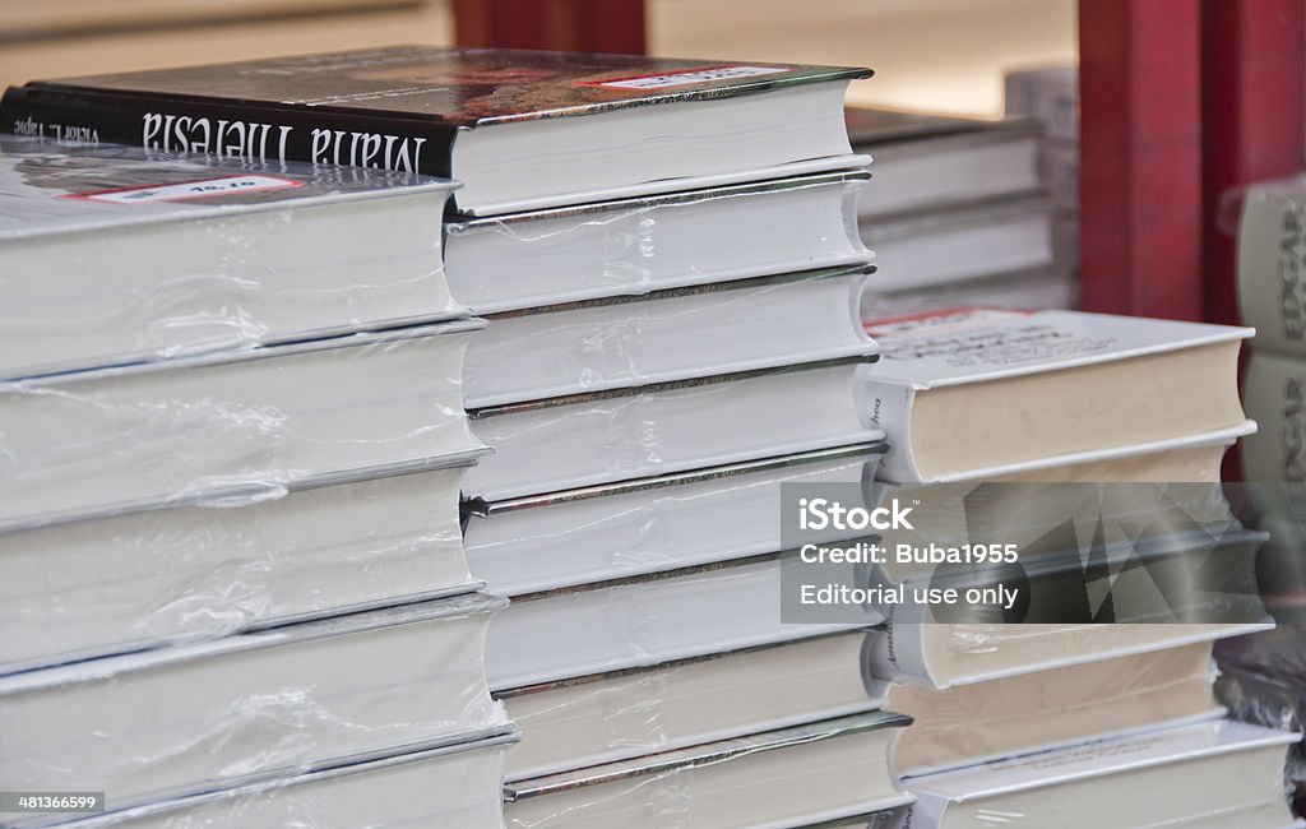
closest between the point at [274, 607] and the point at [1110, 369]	The point at [274, 607]
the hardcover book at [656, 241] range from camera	0.928 m
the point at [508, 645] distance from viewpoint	0.937 m
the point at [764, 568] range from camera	0.964 m
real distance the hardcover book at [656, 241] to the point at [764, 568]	0.121 m
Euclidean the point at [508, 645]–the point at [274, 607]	0.100 m
